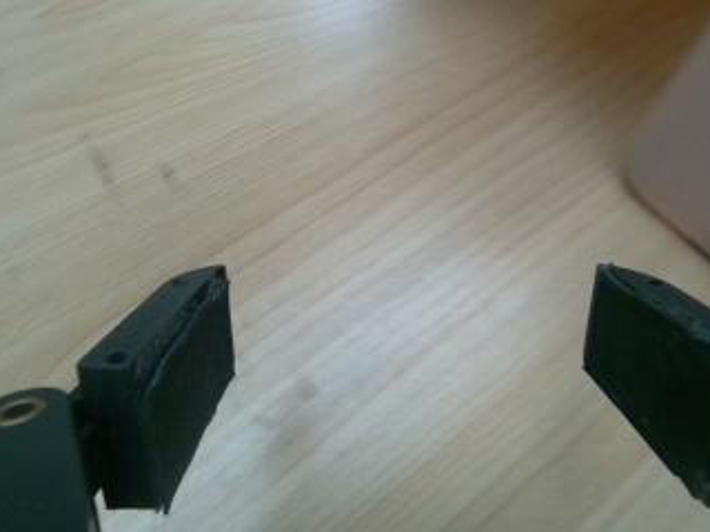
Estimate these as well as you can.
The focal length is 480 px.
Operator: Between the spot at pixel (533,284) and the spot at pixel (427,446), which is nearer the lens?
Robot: Between the spot at pixel (427,446) and the spot at pixel (533,284), the one that comes first in depth is the spot at pixel (427,446).
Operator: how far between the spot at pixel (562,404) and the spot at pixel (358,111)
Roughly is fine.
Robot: The actual distance between the spot at pixel (562,404) and the spot at pixel (358,111) is close to 136mm.
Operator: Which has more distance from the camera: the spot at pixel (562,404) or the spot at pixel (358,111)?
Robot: In this photo, of the spot at pixel (358,111) and the spot at pixel (562,404), the more distant one is the spot at pixel (358,111).
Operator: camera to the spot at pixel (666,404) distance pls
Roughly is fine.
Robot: From where the picture was taken, the spot at pixel (666,404) is about 76mm away.
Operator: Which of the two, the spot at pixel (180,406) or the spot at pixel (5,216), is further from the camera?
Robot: Of the spot at pixel (180,406) and the spot at pixel (5,216), the more distant from the viewpoint is the spot at pixel (5,216).
